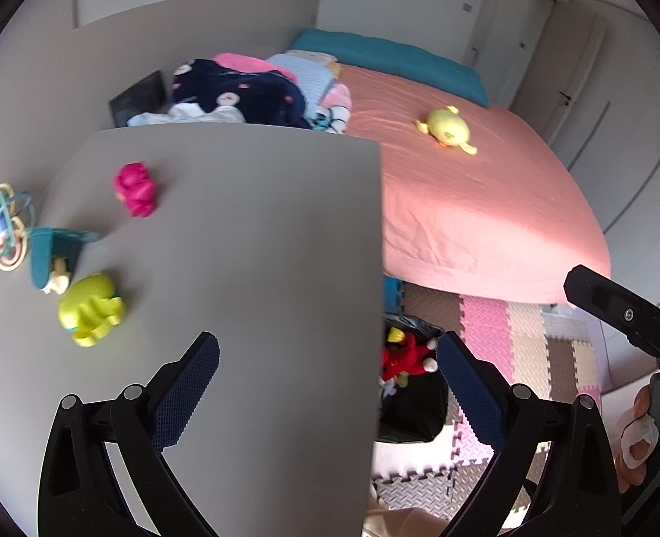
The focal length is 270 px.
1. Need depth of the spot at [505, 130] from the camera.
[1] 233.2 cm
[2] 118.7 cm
[2]
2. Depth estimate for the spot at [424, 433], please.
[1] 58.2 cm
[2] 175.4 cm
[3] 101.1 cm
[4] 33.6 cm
[1]
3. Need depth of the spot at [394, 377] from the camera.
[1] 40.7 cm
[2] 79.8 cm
[2]
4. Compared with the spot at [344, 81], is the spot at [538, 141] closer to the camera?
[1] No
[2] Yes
[1]
